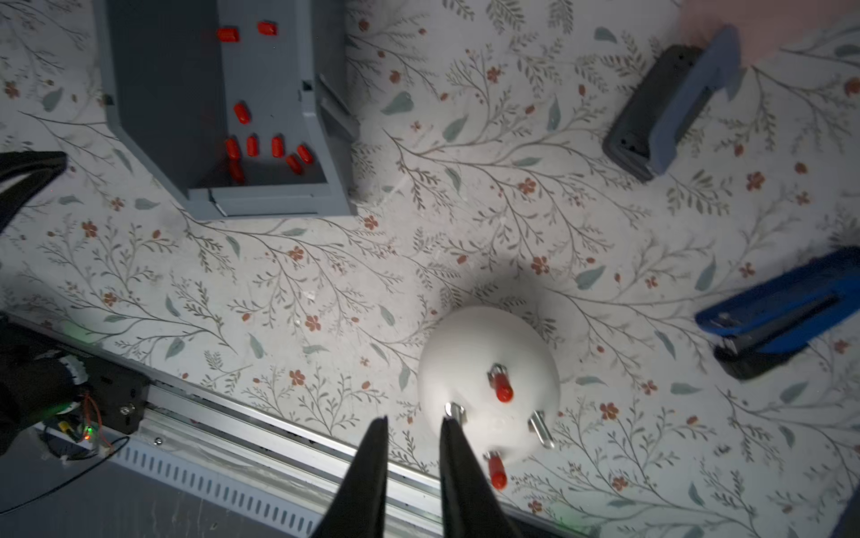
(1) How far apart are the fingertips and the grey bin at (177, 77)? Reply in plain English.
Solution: The Euclidean distance from the gripper fingertips to the grey bin is 33.2 cm.
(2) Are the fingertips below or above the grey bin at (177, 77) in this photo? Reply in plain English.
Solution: The fingertips appear below the grey bin at (177, 77) in the photo.
